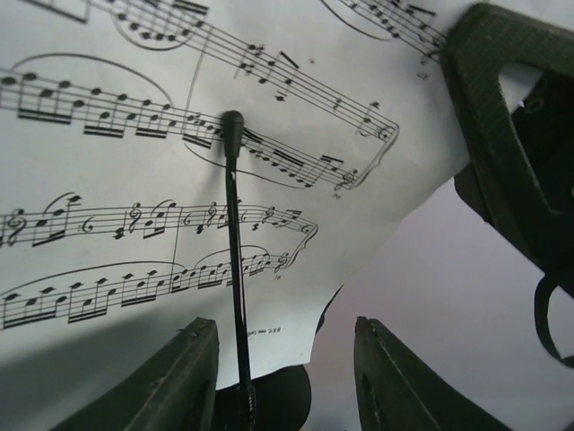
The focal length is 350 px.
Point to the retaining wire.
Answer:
(235,270)

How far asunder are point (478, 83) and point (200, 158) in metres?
0.074

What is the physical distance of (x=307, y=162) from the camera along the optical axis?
0.347ft

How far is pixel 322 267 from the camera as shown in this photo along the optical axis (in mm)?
144

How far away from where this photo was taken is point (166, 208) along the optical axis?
9.3 cm

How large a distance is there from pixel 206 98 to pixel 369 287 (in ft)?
1.835

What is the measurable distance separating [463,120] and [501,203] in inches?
1.19

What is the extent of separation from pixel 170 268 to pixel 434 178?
0.298 feet

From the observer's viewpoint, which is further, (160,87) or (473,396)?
(473,396)

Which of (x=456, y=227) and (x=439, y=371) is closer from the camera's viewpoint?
(x=456, y=227)

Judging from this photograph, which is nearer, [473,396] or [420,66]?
[420,66]

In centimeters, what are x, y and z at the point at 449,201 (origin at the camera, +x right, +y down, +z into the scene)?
(24.7, -1.7, 52.2)

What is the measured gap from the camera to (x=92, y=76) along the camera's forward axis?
0.219ft

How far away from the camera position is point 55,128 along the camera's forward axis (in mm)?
68

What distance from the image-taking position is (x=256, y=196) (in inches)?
4.33

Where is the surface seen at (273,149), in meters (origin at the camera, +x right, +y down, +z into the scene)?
(-0.003, -0.018, 0.100)

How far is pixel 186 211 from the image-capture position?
0.096 metres

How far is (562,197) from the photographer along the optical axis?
106 mm
